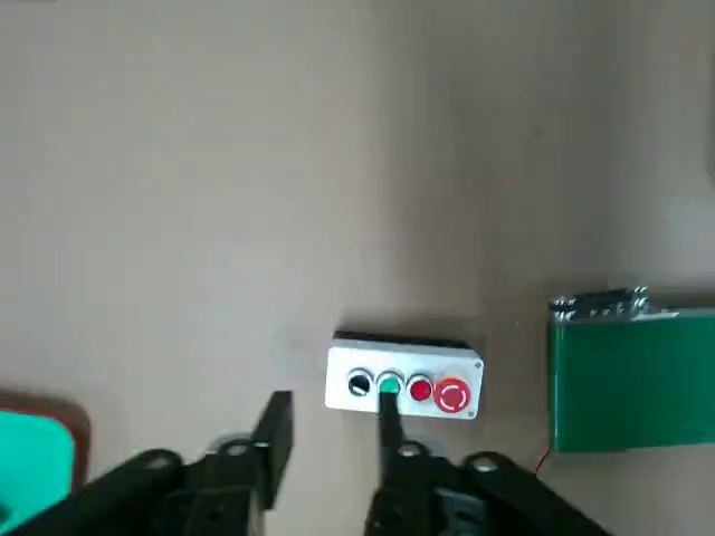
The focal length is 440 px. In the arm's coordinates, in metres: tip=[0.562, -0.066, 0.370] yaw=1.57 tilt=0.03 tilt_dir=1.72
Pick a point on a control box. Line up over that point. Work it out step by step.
Control box: at (432, 376)
Going straight down, the gripper lands at: (350, 278)
Gap right in the picture ≈ 0.091 m
Gap up in the picture ≈ -0.101 m
Picture right, in the arm's axes = (cos(yaw), sin(yaw)) = (cos(1.57), sin(1.57)) = (0.001, 1.000)
Picture up, in the arm's axes = (-sin(yaw), cos(yaw)) = (-1.000, 0.001)
Move = gap right × picture right + gap up × picture up = 0.091 × (0.001, 1.000) + (-0.101) × (-1.000, 0.001) = (0.101, 0.091) m
New position = tip + move = (0.562, -0.066) + (0.101, 0.091) = (0.663, 0.025) m
Length of the move = √(0.101² + 0.091²) = 0.136 m
Already lined up (within 0.02 m)? 0.136 ≥ 0.02, so no
